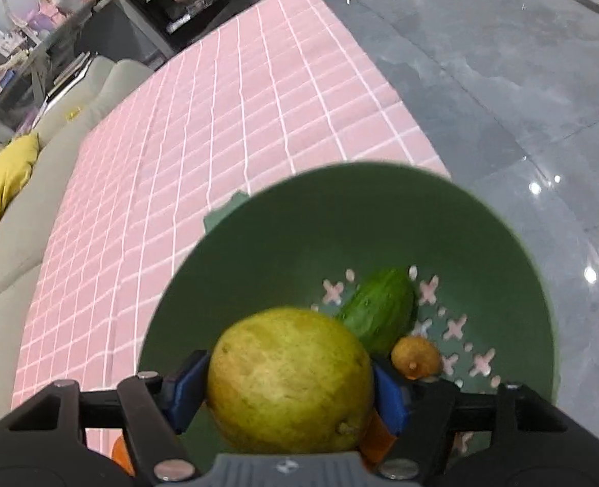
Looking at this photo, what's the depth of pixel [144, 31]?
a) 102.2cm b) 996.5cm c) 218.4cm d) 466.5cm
c
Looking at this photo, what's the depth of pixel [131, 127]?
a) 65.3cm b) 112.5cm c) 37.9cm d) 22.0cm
a
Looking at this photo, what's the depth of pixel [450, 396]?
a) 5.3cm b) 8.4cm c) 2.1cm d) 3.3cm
b
